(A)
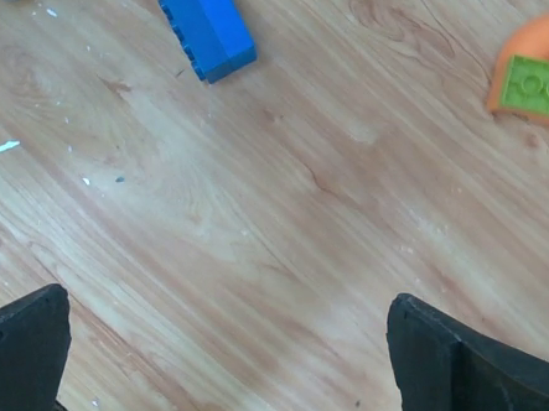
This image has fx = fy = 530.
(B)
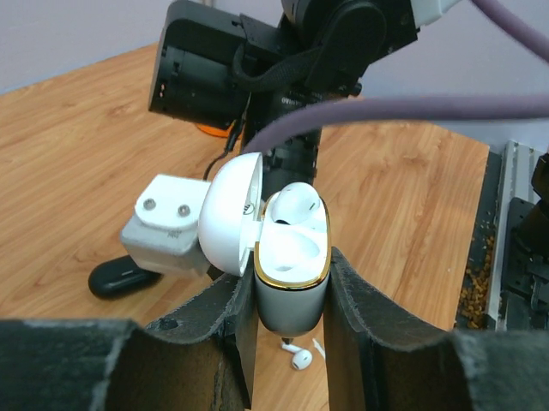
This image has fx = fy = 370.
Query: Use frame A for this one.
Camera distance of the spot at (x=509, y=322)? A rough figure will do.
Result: The range from the camera to the spot at (x=509, y=322) is 377 mm.
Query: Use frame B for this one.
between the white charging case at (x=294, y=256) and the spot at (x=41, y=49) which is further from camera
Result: Of the white charging case at (x=294, y=256) and the spot at (x=41, y=49), the one sitting further away is the spot at (x=41, y=49).
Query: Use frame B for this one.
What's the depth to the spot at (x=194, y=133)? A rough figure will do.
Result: The distance between the lens and the spot at (x=194, y=133) is 578 mm.
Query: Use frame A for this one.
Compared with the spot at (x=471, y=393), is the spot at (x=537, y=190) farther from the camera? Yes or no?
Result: yes
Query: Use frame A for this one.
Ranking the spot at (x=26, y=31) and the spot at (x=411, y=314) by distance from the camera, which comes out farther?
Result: Given the spot at (x=26, y=31) and the spot at (x=411, y=314), the farther one from the lens is the spot at (x=26, y=31).
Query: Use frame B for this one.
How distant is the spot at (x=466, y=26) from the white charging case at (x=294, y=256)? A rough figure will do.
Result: Between the white charging case at (x=294, y=256) and the spot at (x=466, y=26), the distance is 715 mm.
